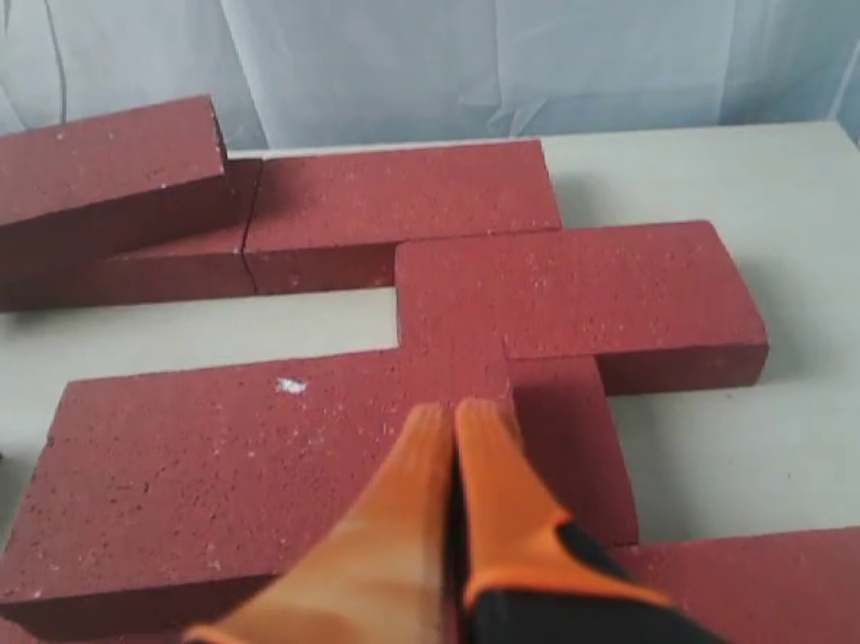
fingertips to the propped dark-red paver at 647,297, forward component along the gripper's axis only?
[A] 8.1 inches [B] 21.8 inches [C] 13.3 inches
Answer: C
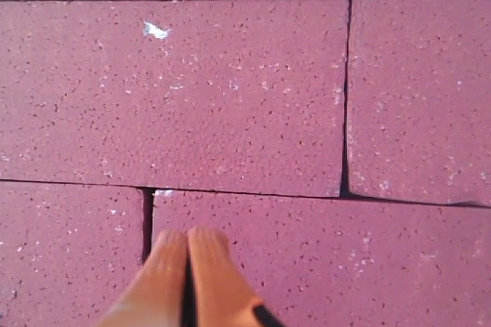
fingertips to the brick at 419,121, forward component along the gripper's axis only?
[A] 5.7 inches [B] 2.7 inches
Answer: A
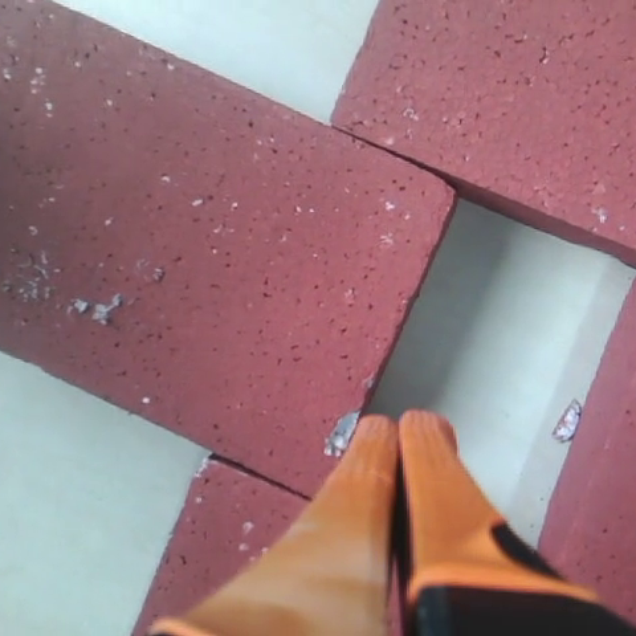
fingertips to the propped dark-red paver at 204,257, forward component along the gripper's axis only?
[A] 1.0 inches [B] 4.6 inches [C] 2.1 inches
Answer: B
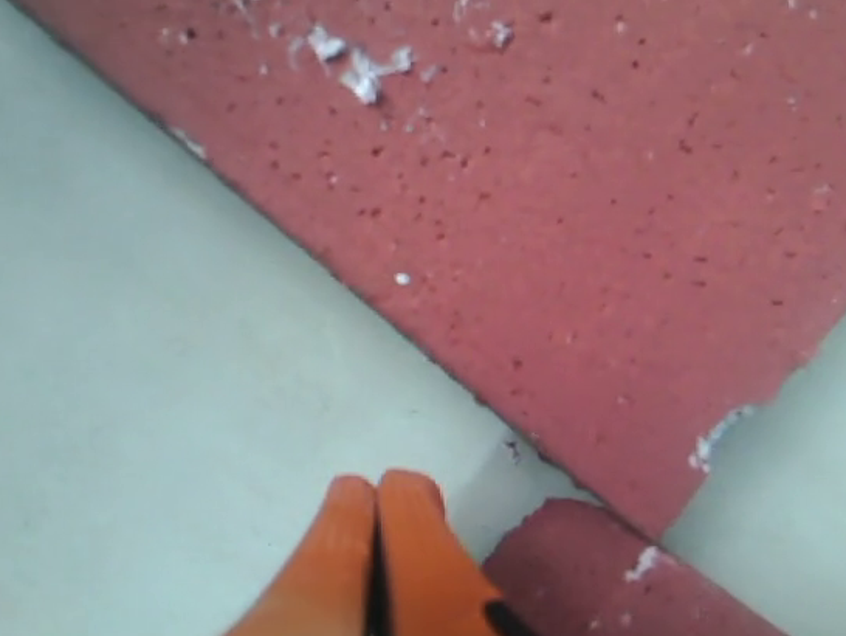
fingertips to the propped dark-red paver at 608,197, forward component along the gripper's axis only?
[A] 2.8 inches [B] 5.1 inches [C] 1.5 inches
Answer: C
